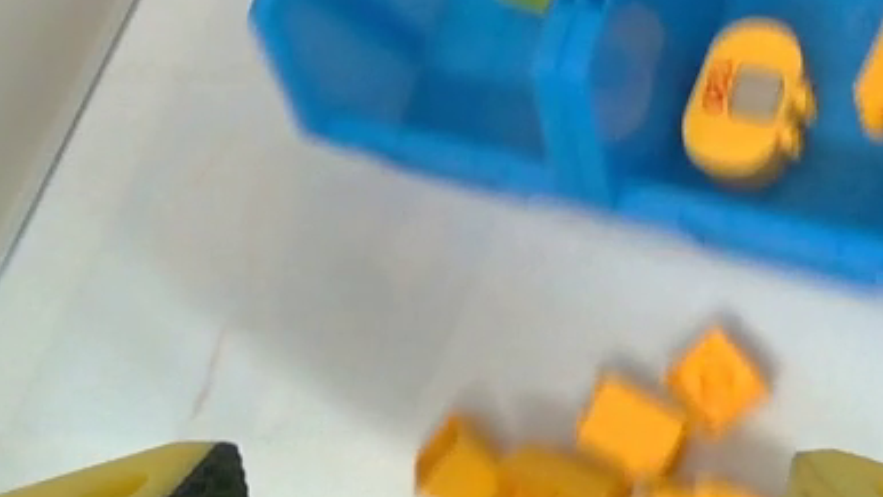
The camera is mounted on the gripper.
1. Which is horizontally closer to the image's left edge, the orange-yellow brick at (x=454, y=461) or the orange lego at (x=632, y=429)?
the orange-yellow brick
2. Would the orange-yellow brick at (x=454, y=461) have to move rightward in the image to sit directly above or below the orange lego at (x=632, y=429)?
yes
